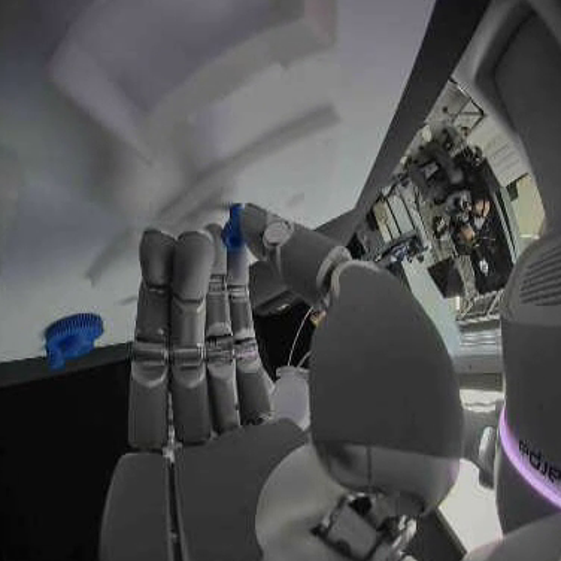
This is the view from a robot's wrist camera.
Input: What is the depth value of pixel (331, 129) in millimeters? A rough figure will do. Don't use digits.
Output: one hundred five millimetres
Input: Determine the distance from pixel (267, 90) to pixel (331, 129). (Unit: millimeters) A rough figure will do. Don't use digits.
Output: fifty millimetres
Input: farther from camera: pixel (227, 120) or pixel (451, 269)?
Output: pixel (451, 269)
Input: Which is farther out, pixel (308, 94) or pixel (327, 181)?
Output: pixel (327, 181)
Input: what depth is pixel (258, 140) at
(Unit: millimeters) A rough figure will do. Don't use digits.
Output: ninety-two millimetres
Input: Would pixel (267, 90) be more than 100 millimetres from the camera in this shot? Yes or no?
Output: no
